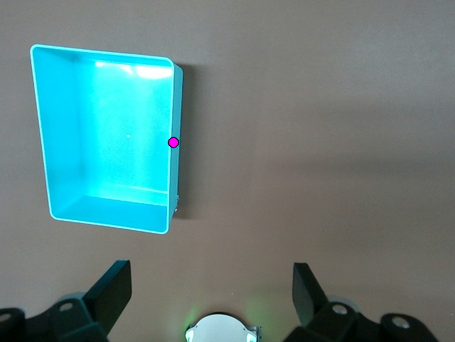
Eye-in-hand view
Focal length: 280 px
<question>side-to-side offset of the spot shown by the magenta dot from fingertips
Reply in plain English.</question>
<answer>The lateral offset of the spot shown by the magenta dot from the gripper fingertips is 10 cm to the left.</answer>
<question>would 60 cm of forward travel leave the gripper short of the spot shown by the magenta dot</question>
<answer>Nope</answer>
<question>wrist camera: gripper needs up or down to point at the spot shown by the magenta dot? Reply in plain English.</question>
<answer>To point right at the spot shown by the magenta dot, the image-frame shift for the gripper is up.</answer>
